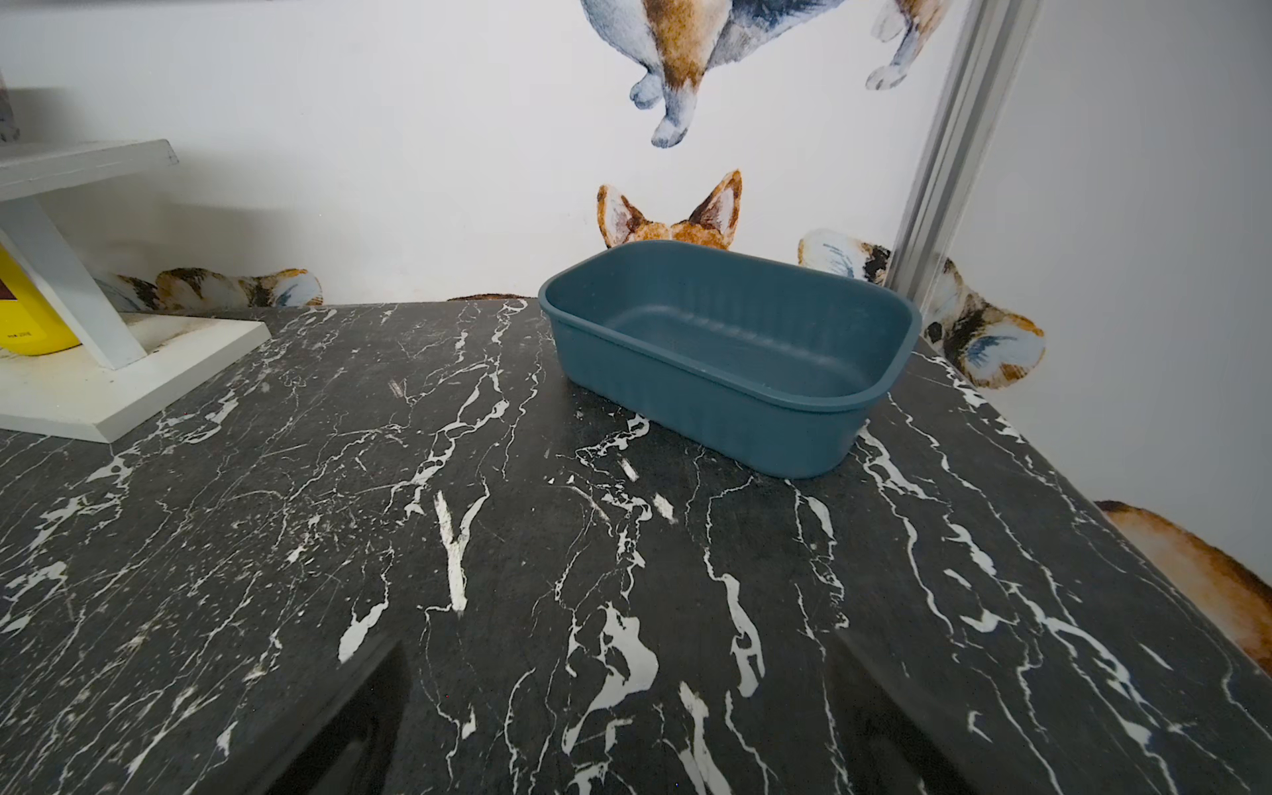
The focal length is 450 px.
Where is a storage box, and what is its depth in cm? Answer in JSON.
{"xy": [729, 350], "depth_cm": 38.2}
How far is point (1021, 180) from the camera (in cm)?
34.9
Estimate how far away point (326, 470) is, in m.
0.290
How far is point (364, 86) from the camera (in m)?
0.408
